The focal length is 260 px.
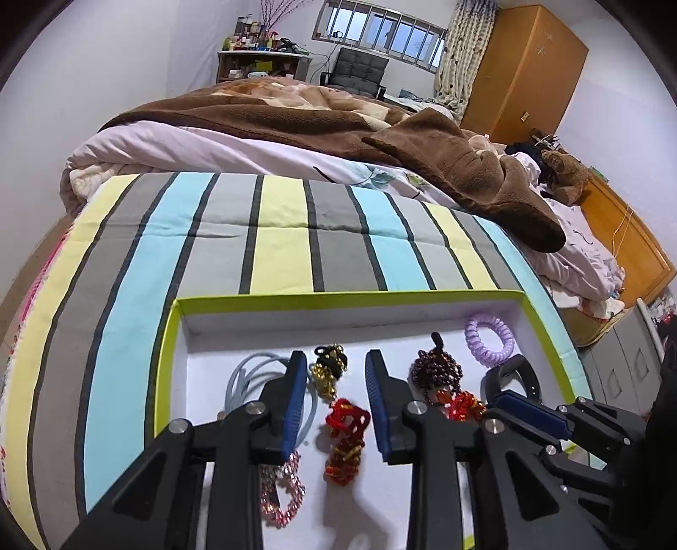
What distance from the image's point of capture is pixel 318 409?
13.0 centimetres

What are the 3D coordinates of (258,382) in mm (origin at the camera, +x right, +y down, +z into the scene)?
(-41, 49, 131)

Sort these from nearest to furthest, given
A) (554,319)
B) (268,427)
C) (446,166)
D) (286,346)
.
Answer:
(268,427) → (286,346) → (554,319) → (446,166)

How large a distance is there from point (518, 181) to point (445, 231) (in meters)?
0.356

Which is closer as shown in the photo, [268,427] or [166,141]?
[268,427]

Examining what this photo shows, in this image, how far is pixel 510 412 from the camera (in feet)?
0.402

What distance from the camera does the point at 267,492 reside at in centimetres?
9.1

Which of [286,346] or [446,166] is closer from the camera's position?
[286,346]

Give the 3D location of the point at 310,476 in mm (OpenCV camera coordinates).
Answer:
(-12, 92, 106)

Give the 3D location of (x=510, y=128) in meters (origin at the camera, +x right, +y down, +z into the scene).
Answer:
(1.299, -1.200, 1.305)

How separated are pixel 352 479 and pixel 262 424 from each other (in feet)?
0.234

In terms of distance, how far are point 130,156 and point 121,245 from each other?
331 millimetres

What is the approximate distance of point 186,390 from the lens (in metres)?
0.117

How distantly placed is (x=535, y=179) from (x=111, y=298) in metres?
1.309

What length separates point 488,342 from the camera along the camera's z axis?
0.191 meters

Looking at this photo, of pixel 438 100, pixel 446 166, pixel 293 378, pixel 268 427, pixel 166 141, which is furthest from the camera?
pixel 438 100

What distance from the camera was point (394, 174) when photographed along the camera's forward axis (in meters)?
0.455

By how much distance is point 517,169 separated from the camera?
0.451m

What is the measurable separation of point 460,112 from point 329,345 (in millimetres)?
2558

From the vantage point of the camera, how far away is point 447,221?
0.307 m

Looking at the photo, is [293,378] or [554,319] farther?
[554,319]

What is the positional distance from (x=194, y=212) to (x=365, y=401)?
20.6 centimetres

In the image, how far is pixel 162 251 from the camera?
0.169m
